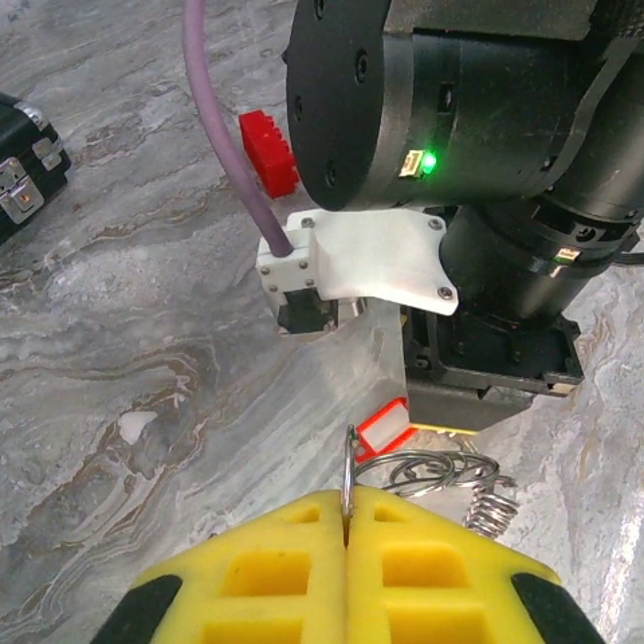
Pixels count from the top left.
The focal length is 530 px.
L/R of the small spring at (487,507) w.r.t. gripper: right
forward reach from the jaw tips to the small spring at (487,507) (inches): 5
